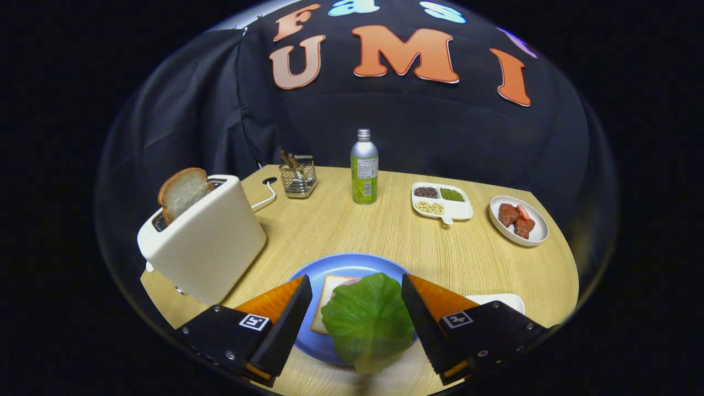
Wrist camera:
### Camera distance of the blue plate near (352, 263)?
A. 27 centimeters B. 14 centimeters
A

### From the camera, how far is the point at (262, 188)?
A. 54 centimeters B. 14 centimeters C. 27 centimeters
A

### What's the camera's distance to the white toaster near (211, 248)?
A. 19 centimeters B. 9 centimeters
A

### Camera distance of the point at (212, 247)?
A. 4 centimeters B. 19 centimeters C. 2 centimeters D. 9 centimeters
B

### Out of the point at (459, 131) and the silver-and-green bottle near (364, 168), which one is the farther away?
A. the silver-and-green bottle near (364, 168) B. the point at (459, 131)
B

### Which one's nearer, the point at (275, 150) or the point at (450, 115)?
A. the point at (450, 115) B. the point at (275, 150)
A

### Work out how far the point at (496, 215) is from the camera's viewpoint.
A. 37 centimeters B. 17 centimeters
A

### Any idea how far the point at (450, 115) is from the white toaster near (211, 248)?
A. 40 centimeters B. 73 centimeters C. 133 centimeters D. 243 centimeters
B

